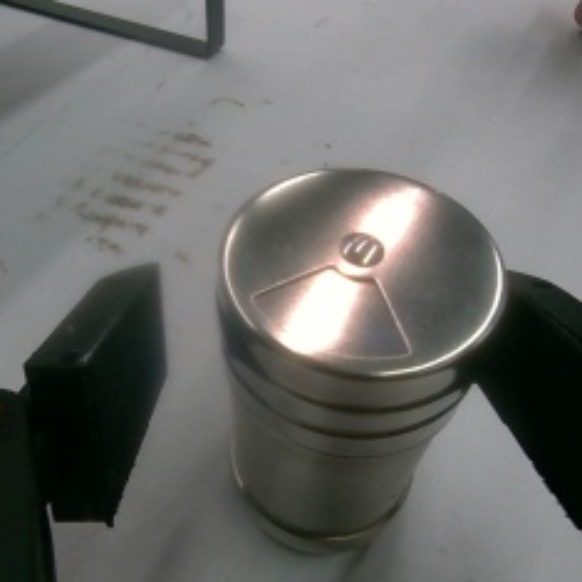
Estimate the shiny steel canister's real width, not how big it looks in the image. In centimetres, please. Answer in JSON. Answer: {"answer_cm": 3.1}
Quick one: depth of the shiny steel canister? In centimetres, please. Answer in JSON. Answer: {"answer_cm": 7.1}
